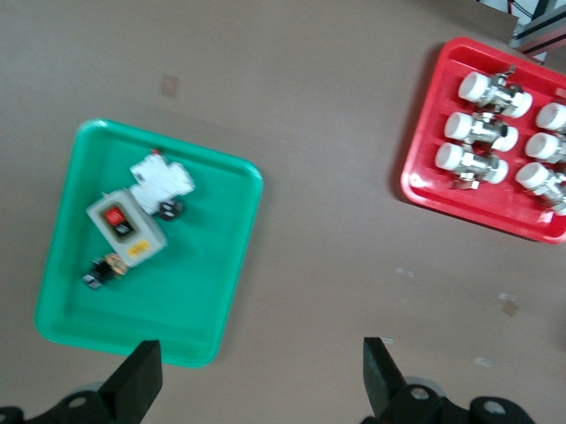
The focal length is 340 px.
From the camera's view, compared with the plain red tray at (501, 207), is the green tray at (172, 299) right or left?
left

Take the green tray at (172, 299) as the reference point: in the frame, is the plain red tray at (501, 207) up or down from it?
up

Is the green tray at (172, 299) more than 0.5 metres wide from edge to edge? (yes/no)
no

